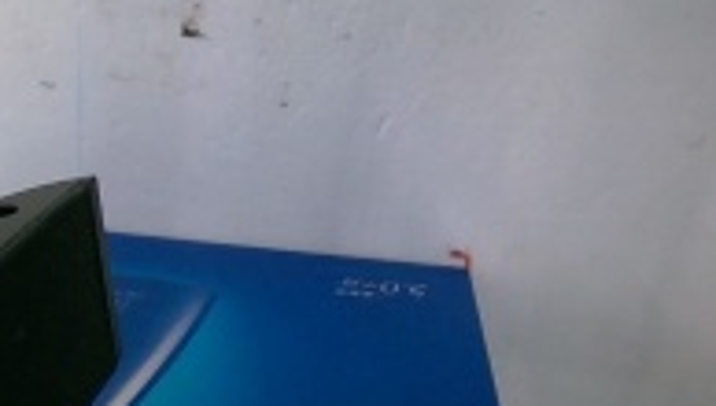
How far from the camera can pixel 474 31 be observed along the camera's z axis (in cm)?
29.8

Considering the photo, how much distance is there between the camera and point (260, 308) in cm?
27.1

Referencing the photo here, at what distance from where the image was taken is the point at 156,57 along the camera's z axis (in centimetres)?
30.6

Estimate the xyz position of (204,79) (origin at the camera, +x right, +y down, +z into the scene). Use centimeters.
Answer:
(-5.7, -4.7, 30.7)

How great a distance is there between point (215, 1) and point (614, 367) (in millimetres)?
221

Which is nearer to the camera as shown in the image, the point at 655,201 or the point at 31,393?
the point at 31,393

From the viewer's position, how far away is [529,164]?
0.31 meters

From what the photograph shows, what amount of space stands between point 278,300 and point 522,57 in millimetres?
128

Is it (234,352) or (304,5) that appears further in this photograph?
(304,5)

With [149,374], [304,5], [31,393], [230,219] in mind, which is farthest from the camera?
[230,219]

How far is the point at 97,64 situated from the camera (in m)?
0.31

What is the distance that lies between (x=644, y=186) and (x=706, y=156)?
2.7 cm

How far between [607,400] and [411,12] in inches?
7.34

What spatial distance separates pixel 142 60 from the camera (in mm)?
306

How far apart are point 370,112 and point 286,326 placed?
9.3 centimetres

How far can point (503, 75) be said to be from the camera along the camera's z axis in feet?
0.99

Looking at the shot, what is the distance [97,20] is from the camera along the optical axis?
30.2 cm

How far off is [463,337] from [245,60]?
131 millimetres

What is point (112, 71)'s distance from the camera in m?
0.31

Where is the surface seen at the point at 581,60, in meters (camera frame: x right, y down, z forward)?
(0.085, -0.054, 0.300)

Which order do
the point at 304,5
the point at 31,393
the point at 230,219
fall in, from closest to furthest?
the point at 31,393, the point at 304,5, the point at 230,219

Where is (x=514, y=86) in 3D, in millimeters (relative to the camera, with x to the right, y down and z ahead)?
(60, -45, 304)
